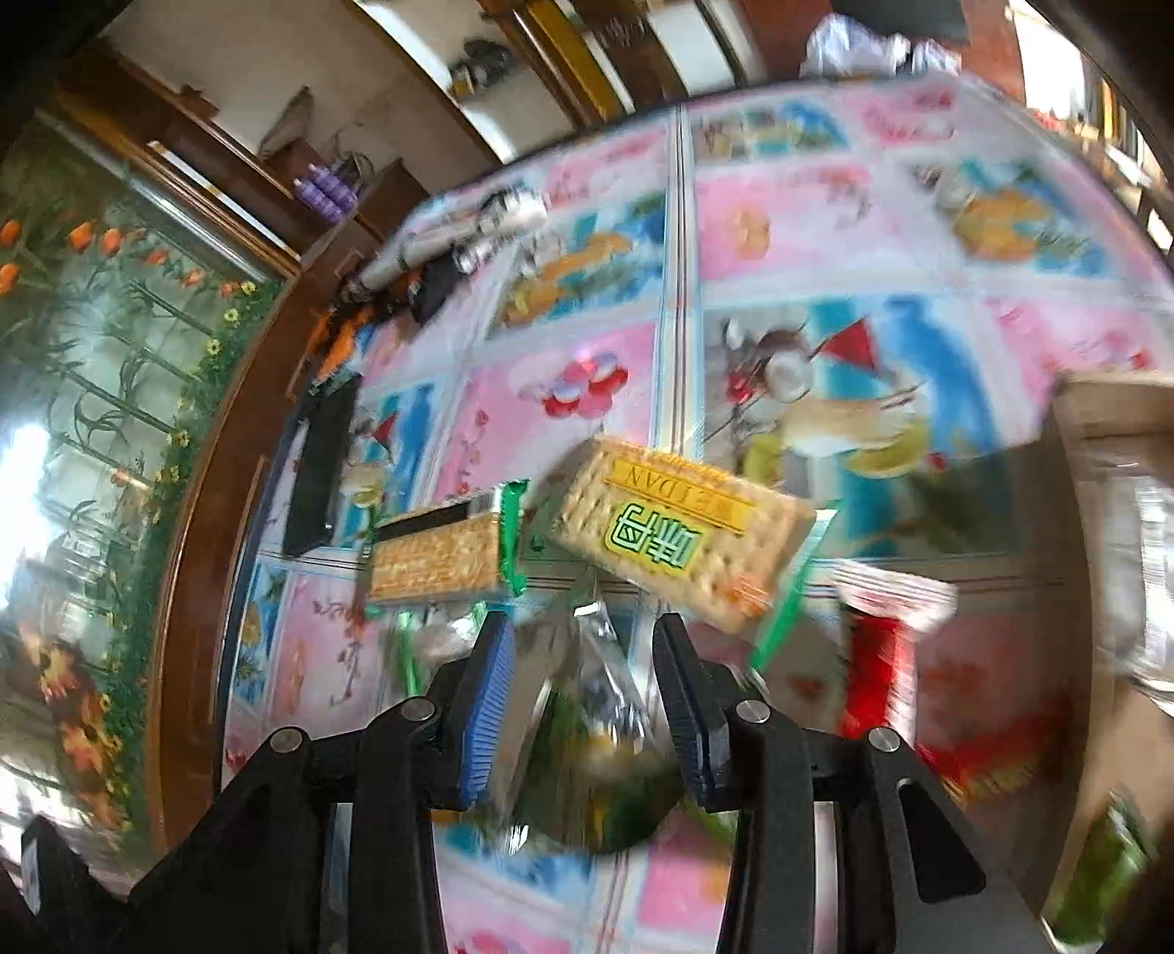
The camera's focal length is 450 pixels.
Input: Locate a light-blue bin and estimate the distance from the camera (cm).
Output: I don't see any light-blue bin in this image.
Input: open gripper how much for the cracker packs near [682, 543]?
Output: Around 4.8 centimetres, I'd say.
